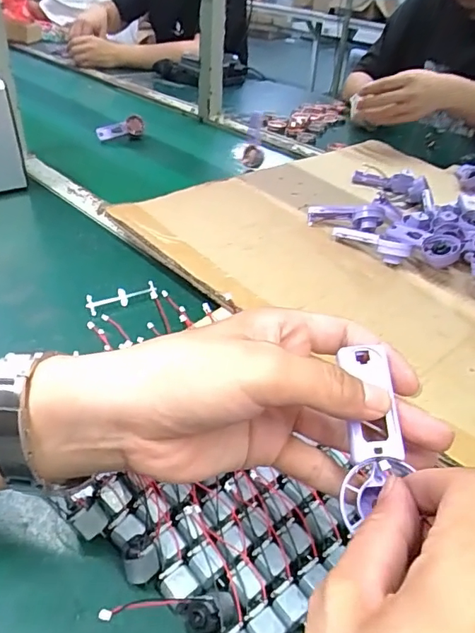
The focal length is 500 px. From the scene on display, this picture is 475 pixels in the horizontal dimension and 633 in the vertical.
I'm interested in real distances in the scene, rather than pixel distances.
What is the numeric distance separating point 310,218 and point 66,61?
4.072 feet

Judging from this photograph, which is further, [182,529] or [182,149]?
[182,149]

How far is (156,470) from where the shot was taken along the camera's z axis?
0.222 m

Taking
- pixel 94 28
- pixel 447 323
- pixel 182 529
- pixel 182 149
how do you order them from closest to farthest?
1. pixel 182 529
2. pixel 447 323
3. pixel 182 149
4. pixel 94 28

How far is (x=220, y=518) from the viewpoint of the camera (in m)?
0.316

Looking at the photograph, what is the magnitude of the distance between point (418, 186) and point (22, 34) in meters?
1.571

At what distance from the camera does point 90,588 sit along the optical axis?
0.961 ft

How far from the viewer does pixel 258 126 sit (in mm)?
1097

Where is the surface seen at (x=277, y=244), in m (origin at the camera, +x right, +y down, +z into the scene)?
(0.046, -0.082, 0.572)

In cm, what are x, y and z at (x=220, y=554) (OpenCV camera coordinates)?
(-1.0, 14.2, 29.7)

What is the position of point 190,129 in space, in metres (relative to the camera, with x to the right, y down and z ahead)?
(-0.102, -0.405, 1.079)

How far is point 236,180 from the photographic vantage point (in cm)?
72.1

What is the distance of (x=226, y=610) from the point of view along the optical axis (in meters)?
0.278

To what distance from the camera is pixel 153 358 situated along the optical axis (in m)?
0.219

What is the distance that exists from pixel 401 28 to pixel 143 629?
1.377m

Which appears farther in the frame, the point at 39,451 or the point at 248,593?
the point at 248,593

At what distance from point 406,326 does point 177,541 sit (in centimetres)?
30.9

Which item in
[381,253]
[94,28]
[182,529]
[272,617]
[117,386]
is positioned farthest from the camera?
[94,28]

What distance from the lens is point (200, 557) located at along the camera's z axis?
29.6 centimetres

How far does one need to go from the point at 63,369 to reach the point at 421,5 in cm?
132.7

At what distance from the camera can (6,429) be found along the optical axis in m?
0.246

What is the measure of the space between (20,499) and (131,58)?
139.6 cm

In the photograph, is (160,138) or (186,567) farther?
(160,138)
